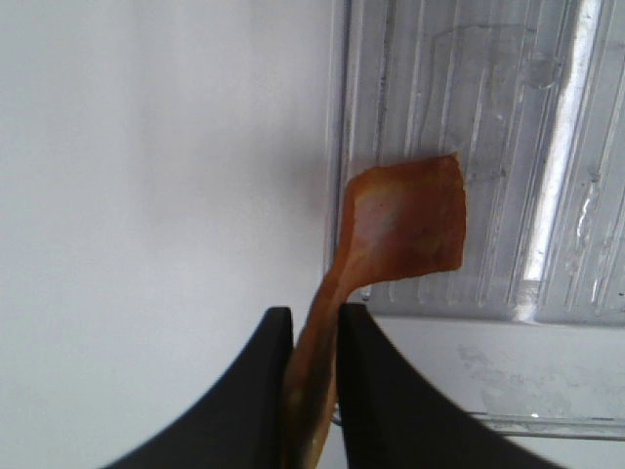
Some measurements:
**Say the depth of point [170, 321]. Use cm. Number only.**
19.0

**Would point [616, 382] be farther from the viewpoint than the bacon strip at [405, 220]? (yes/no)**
Yes.

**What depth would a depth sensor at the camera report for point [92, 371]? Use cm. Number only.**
19.7

